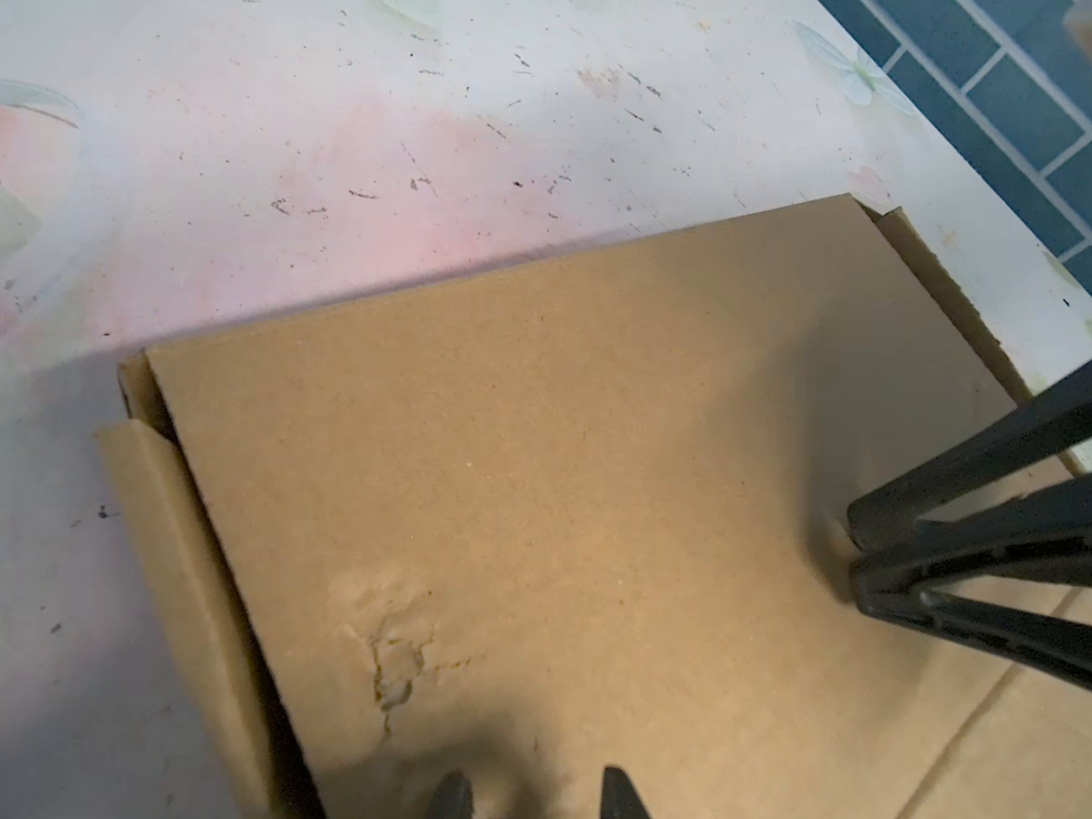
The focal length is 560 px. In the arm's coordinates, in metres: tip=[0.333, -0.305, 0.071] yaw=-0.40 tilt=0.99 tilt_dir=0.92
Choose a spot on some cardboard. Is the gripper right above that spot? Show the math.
Cardboard: pixel (509, 502)
Spot straight below the gripper: (503, 795)
Offset right in the image ≈ 0.001 m
Offset up in the image ≈ 0.055 m
Image right, in the arm's axes = (cos(yaw), sin(yaw)) = (cos(-0.40), sin(-0.40)) = (0.921, -0.389)
Image up, in the arm's axes = (-sin(yaw), cos(yaw)) = (0.389, 0.921)
Move = offset right * image right + offset up * image up = 0.001 * (0.921, -0.389) + 0.055 * (0.389, 0.921) = (0.022, 0.050) m
Target = tip + move = (0.333, -0.305) + (0.022, 0.050) = (0.355, -0.255) m
Length of the move = sqrt(0.022^2 + 0.050^2) = 0.055 m
Lined up (within 0.02 m)? 0.055 >= 0.02, so no
